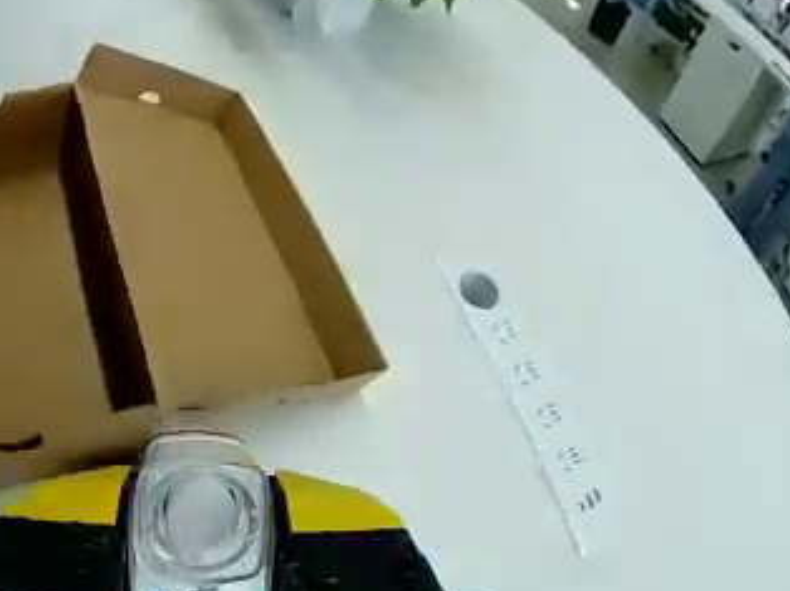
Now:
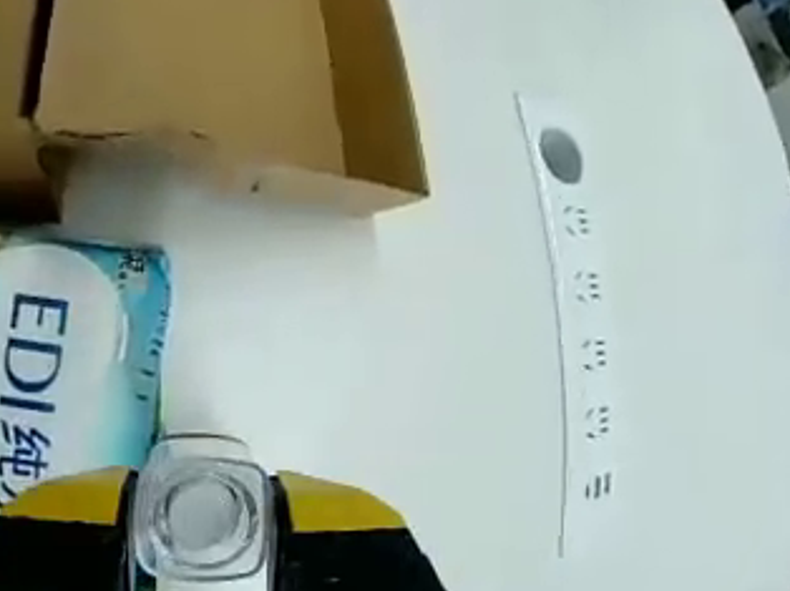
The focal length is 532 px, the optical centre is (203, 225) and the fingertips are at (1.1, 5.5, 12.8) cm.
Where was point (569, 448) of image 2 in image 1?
[554, 484]
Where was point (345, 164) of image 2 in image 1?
[333, 371]
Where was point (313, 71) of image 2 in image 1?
[290, 308]
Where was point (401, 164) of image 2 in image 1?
[366, 355]
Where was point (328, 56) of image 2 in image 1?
[295, 291]
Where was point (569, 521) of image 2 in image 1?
[575, 530]
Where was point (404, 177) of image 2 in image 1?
[370, 363]
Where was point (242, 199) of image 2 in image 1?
[275, 409]
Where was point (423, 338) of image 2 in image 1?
[417, 456]
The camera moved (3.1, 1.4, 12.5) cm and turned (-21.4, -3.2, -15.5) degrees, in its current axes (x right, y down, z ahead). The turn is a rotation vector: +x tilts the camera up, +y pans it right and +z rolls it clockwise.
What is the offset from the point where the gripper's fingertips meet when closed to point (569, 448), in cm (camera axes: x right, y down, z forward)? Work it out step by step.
Same point in image 1: (554, 484)
Lens distortion: too large to triangulate
Depth: about 23.5 cm
Right of the camera: about 21.2 cm
Down from the camera: about 13.0 cm
From the fingertips = (right, down, depth) - fingertips = (21.2, 13.0, 23.5) - (1.1, 5.5, 12.8) = (20.1, 7.5, 10.7) cm
If I closed now, would that point be between the fingertips? no
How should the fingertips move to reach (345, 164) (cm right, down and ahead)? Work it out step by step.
Same point in image 1: (333, 371)
Lens distortion: too large to triangulate
Depth: about 25.2 cm
Right of the camera: about 6.9 cm
Down from the camera: about -3.0 cm
From the fingertips = (right, down, depth) - fingertips = (6.9, -3.0, 25.2) - (1.1, 5.5, 12.8) = (5.8, -8.5, 12.4) cm
If I closed now, would that point be between the fingertips? no
